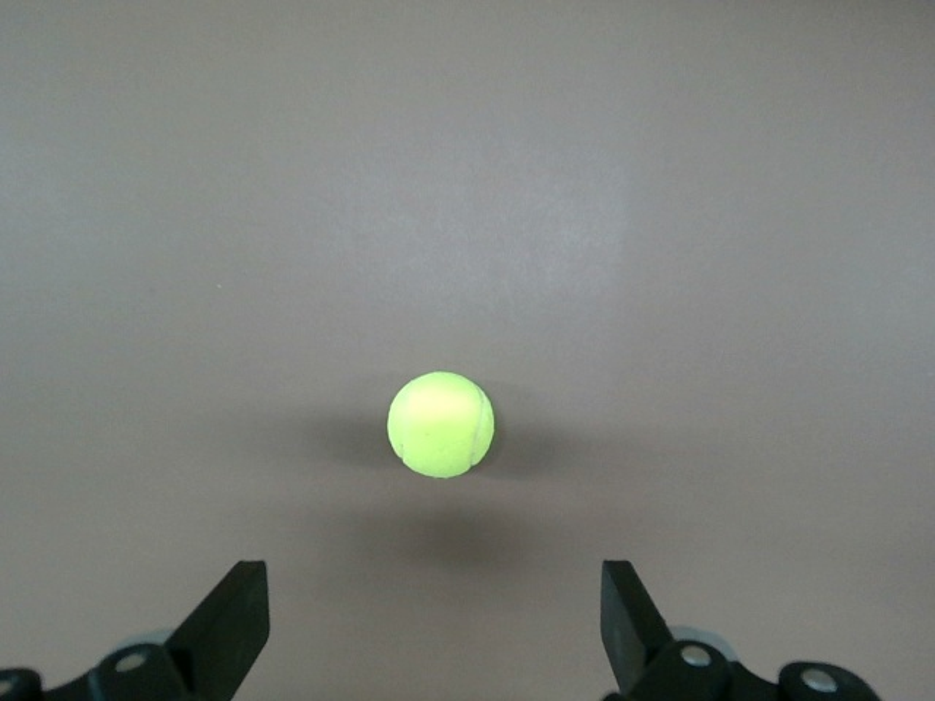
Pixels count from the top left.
the yellow-green tennis ball less than 400 millimeters from the end effector fingertips
True or false?
true
